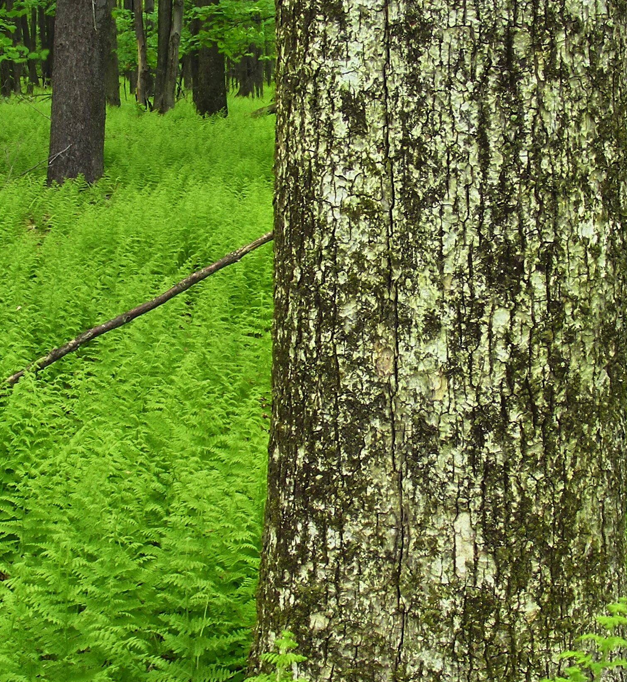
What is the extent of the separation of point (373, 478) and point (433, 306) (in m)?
0.44

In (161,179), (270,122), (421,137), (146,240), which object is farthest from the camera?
(270,122)

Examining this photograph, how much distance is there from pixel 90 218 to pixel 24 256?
123 cm

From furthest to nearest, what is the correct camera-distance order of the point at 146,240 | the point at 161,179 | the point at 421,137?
the point at 161,179, the point at 146,240, the point at 421,137

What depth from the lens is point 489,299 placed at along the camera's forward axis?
2047 millimetres

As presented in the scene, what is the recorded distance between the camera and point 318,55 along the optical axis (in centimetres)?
210

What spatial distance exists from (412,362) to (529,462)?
14.1 inches

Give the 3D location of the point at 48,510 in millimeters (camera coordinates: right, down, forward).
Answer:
(-1048, 666, 3561)

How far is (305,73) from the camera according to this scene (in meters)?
2.13

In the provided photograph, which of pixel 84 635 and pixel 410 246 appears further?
pixel 84 635

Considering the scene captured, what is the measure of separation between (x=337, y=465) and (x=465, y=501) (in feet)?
1.02

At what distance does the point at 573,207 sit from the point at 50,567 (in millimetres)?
2157

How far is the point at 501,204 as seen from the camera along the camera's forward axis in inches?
79.8

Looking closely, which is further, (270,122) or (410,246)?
(270,122)

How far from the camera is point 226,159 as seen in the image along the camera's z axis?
11810 mm

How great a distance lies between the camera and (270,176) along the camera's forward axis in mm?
11023

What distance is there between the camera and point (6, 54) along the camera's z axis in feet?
41.5

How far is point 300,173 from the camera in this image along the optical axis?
7.15 feet

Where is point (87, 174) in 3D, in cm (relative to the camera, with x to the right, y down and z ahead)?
(-280, -207, 1088)

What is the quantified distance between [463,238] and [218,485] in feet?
5.81

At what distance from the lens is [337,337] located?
7.02 feet

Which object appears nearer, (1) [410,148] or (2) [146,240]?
(1) [410,148]

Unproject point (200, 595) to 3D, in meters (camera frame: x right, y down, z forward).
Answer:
(-0.35, 0.78, 2.81)
